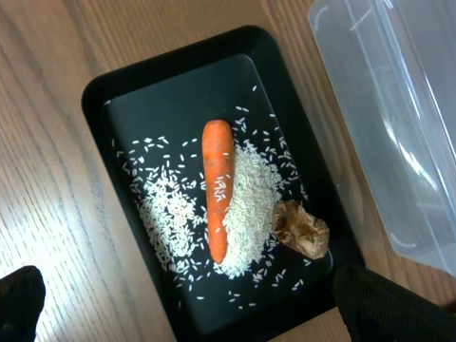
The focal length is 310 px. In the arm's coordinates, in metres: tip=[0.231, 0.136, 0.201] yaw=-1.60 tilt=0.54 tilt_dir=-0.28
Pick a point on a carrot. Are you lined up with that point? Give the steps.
Carrot: pixel (218, 141)
Where the gripper would land: (156, 219)
Gap right in the image ≈ 0.055 m
Gap up in the image ≈ 0.075 m
Image right, in the arm's axes = (cos(yaw), sin(yaw)) = (cos(-1.60), sin(-1.60)) = (-0.029, -1.000)
Image up, in the arm's axes = (-sin(yaw), cos(yaw)) = (1.000, -0.029)
Move = gap right × image right + gap up × image up = 0.055 × (-0.029, -1.000) + 0.075 × (1.000, -0.029) = (0.073, -0.057) m
New position = tip + move = (0.231, 0.136) + (0.073, -0.057) = (0.304, 0.079) m
Length of the move = √(0.073² + (-0.057)²) = 0.093 m
Lined up (within 0.02 m)? 0.093 ≥ 0.02, so no
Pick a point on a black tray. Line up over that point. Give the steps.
Black tray: pixel (153, 100)
Where the gripper would land: (156, 219)
Gap right in the image ≈ -0.006 m
Gap up in the image ≈ 0.118 m
Image right, in the arm's axes = (cos(yaw), sin(yaw)) = (cos(-1.60), sin(-1.60)) = (-0.029, -1.000)
Image up, in the arm's axes = (-sin(yaw), cos(yaw)) = (1.000, -0.029)
Move = gap right × image right + gap up × image up = -0.006 × (-0.029, -1.000) + 0.118 × (1.000, -0.029) = (0.118, 0.003) m
New position = tip + move = (0.231, 0.136) + (0.118, 0.003) = (0.349, 0.139) m
Length of the move = √(0.118² + 0.003²) = 0.118 m
Lined up before moving (within 0.02 m)? 0.118 ≥ 0.02, so no
